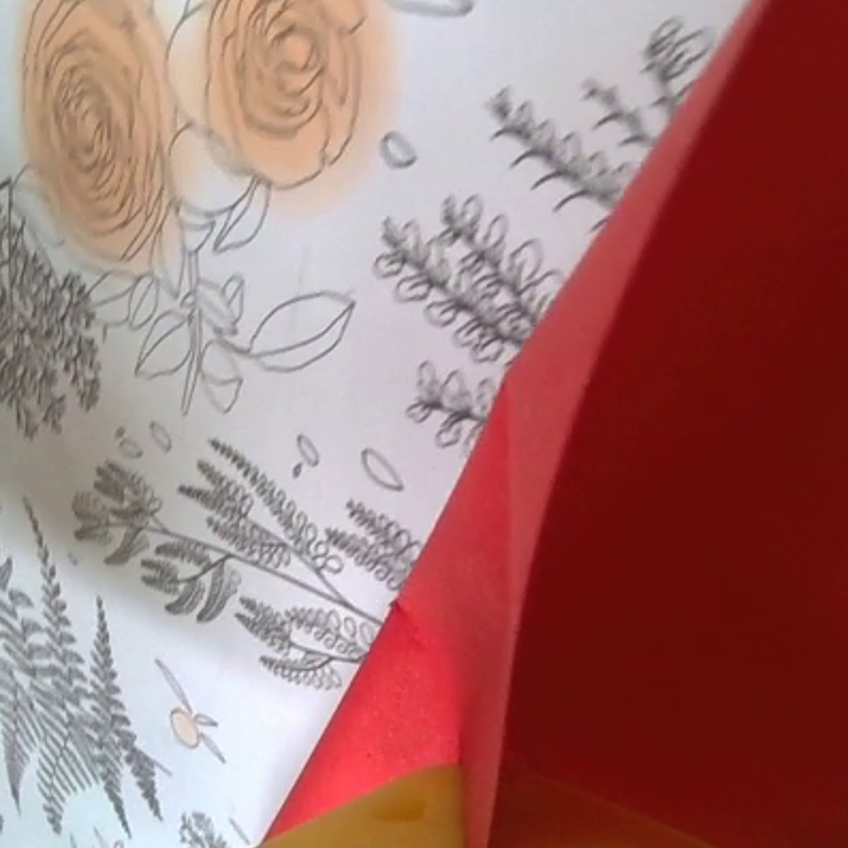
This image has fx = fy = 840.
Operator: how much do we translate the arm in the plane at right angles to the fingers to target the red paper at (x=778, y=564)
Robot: Right: 27 millimetres / up: 35 millimetres.
